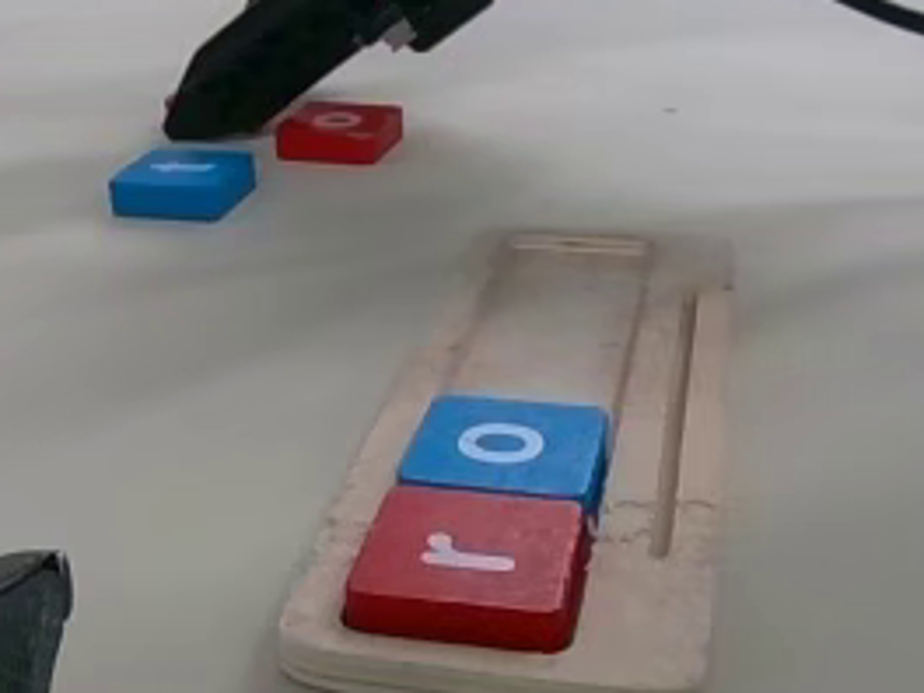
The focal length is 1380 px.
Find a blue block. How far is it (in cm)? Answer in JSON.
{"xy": [512, 446], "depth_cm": 22.6}
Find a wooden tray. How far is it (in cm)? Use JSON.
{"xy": [575, 320], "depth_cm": 28.2}
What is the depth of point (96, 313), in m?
0.306
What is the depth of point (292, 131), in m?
0.380
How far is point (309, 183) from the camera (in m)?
0.367
